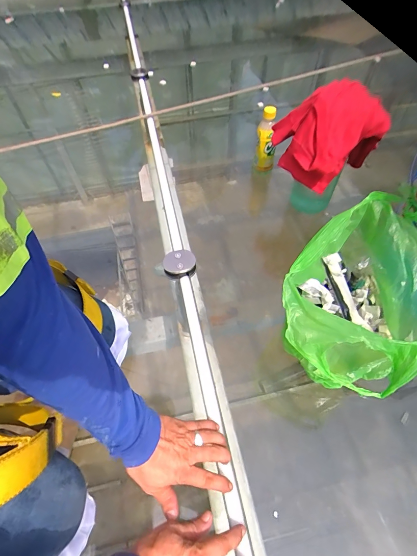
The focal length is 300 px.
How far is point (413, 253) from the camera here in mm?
448

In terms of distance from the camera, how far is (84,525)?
40.8 cm

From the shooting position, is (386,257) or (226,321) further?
(226,321)

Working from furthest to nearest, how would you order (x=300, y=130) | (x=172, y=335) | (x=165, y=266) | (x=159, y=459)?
(x=172, y=335) → (x=165, y=266) → (x=300, y=130) → (x=159, y=459)

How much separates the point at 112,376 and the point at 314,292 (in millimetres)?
303

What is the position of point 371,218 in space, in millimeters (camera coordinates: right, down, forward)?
(274, -100, 499)

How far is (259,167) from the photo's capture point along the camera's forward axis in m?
0.880

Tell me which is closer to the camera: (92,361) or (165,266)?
(92,361)

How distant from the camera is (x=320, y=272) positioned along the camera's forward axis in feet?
1.640

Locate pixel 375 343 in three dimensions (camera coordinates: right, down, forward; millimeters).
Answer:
(185, 72, 328)

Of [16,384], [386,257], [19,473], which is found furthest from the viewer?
[386,257]

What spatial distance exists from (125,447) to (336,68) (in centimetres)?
138.7

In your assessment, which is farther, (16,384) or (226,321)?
(226,321)

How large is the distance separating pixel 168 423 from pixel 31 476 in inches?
7.11

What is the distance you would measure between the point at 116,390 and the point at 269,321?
34.88 inches

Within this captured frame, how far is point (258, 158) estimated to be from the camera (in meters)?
0.821

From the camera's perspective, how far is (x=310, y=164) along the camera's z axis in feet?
1.854

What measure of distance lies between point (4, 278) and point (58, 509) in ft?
1.007

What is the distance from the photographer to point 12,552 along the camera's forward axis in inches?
11.94

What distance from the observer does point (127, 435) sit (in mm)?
373

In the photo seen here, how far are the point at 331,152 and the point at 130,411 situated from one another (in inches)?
21.04

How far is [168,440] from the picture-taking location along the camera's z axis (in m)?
0.424

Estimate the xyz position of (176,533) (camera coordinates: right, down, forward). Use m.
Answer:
(-0.041, 0.321, 0.372)
